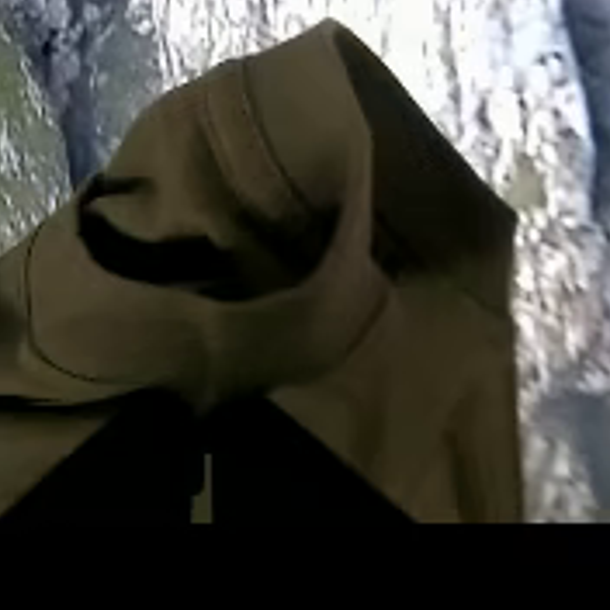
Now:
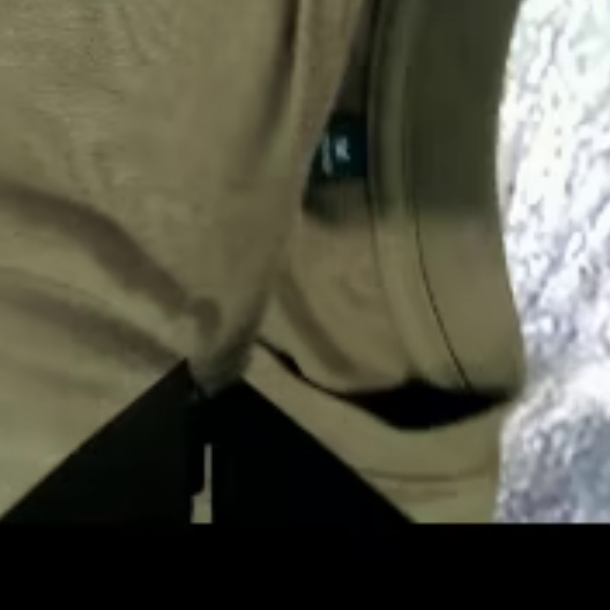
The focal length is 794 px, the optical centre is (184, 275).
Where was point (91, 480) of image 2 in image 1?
on the gripper
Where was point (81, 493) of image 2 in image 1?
on the gripper
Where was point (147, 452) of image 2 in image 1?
on the gripper
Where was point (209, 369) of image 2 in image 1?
on the gripper
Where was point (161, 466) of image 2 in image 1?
on the gripper
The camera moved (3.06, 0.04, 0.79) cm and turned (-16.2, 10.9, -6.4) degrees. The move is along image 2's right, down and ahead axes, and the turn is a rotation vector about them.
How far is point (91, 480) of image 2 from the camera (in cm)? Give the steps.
Same point in image 1: it moves with the camera, so can't triangulate
Depth by eye ≈ 10.9 cm
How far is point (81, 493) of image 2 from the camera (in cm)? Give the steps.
Same point in image 1: it moves with the camera, so can't triangulate
Depth by eye ≈ 10.5 cm
